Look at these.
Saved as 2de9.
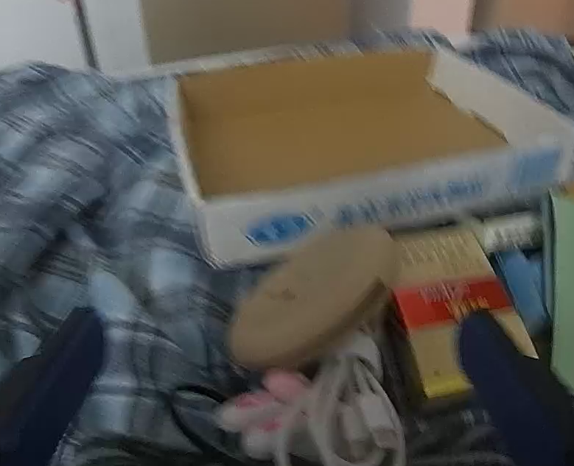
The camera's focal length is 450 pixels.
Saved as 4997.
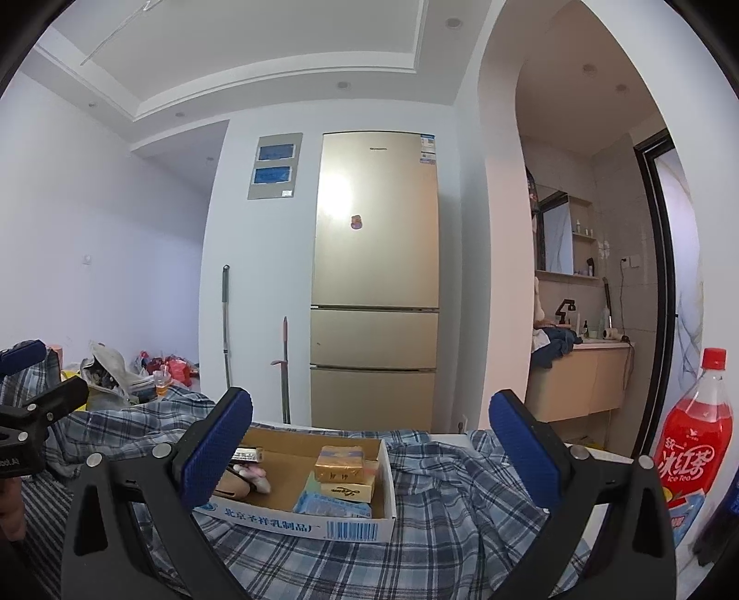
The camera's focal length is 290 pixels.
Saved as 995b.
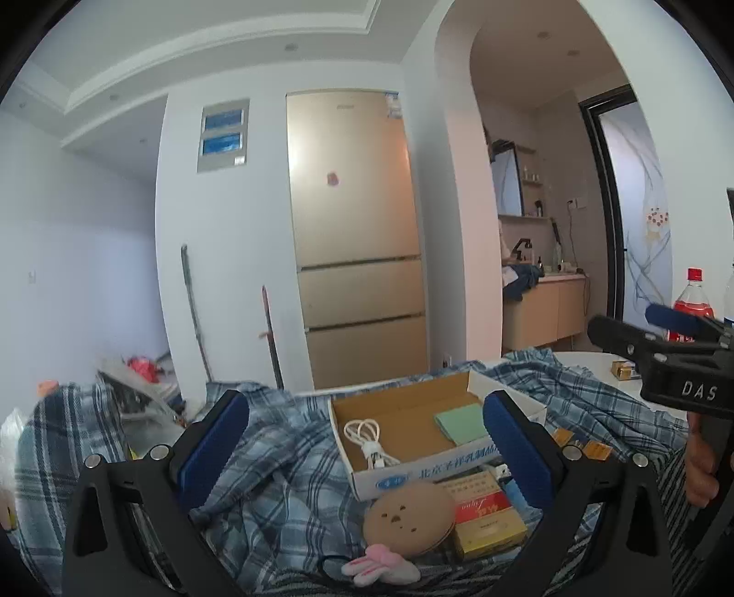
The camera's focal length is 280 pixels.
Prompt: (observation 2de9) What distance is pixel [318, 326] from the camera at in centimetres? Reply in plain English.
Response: The depth is 17.5 cm.

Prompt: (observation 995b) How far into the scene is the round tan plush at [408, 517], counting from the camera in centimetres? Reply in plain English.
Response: Somewhere near 18.6 cm.

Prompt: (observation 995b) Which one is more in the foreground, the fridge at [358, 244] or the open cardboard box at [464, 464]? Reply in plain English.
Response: The open cardboard box, by the look of it.

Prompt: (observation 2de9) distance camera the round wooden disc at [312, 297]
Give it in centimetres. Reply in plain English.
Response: I'd estimate 19.3 cm.

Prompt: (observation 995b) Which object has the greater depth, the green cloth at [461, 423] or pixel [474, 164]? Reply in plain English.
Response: Pixel [474, 164].

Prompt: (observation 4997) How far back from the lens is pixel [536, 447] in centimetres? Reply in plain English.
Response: That's 6.9 cm.

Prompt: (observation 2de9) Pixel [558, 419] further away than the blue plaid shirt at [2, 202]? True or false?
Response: false

